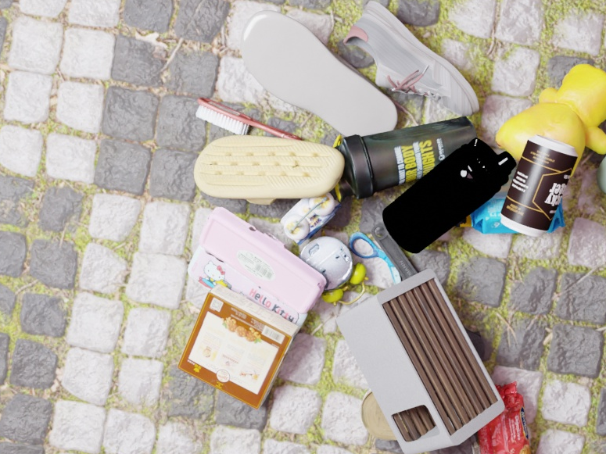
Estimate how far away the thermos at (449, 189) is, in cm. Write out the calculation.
Opposite edges: (397, 243), (508, 152)
Real size parallel to the image plane ≈ 20.8 cm
Size in the image = √((508 − 397)² + (243 − 152)²) = 144 px
Focal length ≈ 720 px
Distance = focal length × real size ÷ size in the image = 720 × 20.8 ÷ 144 = 104.0 cm
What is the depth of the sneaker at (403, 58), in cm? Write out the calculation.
Opposite edges: (358, 19), (471, 115)
Real size parallel to the image plane ≈ 22.3 cm
Size in the image = √((471 − 358)² + (115 − 19)²) = 148 px
Distance = focal length × real size ÷ size in the image = 720 × 22.3 ÷ 148 = 108.5 cm
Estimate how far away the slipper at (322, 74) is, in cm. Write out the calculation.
Opposite edges: (252, 17), (387, 131)
Real size parallel to the image plane ≈ 27.0 cm
Size in the image = √((387 − 252)² + (131 − 17)²) = 177 px
Distance = focal length × real size ÷ size in the image = 720 × 27.0 ÷ 177 = 109.8 cm
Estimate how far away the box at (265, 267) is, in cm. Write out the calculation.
Opposite edges: (199, 239), (313, 306)
Real size parallel to the image plane ≈ 19.9 cm
Size in the image = √((313 − 199)² + (306 − 239)²) = 132 px
Distance = focal length × real size ÷ size in the image = 720 × 19.9 ÷ 132 = 108.5 cm
